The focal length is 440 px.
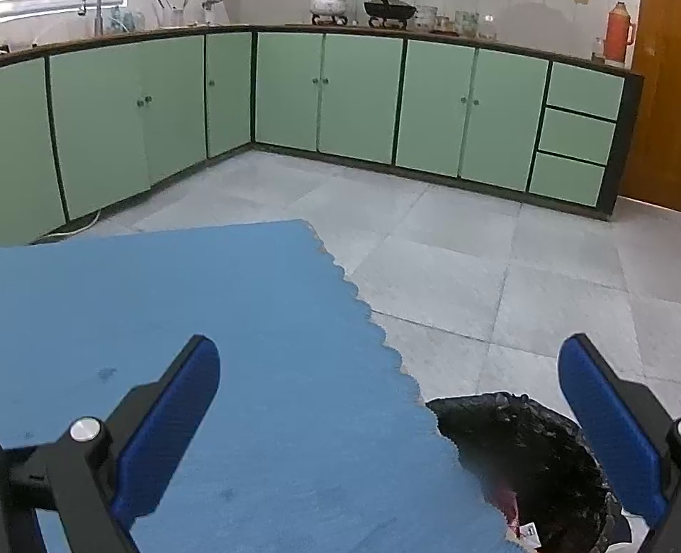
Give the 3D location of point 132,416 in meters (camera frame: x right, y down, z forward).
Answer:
(-0.046, 0.031, 0.084)

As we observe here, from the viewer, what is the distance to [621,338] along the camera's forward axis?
1171 millimetres

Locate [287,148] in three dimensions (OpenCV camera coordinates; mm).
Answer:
(-329, -762, 2528)

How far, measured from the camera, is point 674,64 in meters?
1.75

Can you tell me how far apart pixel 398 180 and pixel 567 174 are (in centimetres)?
89.0

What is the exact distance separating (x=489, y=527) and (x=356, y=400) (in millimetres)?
152

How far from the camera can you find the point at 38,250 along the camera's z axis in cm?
53.2

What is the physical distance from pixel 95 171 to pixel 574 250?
2070 mm

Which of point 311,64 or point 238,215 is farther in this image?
point 311,64

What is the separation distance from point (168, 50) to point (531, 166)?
6.105 feet

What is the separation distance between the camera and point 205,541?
0.24 m

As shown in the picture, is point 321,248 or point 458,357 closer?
point 321,248

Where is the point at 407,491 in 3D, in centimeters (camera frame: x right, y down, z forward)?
(4.3, 15.6, 28.4)

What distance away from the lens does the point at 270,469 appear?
0.30 metres

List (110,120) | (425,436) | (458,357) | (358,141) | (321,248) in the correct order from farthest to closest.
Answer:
(358,141) > (110,120) > (458,357) > (321,248) > (425,436)

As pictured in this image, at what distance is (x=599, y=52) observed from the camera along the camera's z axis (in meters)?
1.63

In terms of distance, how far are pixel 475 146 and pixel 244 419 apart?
2013 mm

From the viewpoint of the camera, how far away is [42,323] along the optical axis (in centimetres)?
40.6

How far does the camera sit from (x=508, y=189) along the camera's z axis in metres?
2.07

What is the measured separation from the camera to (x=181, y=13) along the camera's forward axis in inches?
87.63

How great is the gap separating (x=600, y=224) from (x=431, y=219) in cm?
89.5

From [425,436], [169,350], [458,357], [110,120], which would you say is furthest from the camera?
[110,120]

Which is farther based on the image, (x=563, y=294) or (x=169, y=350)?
(x=563, y=294)
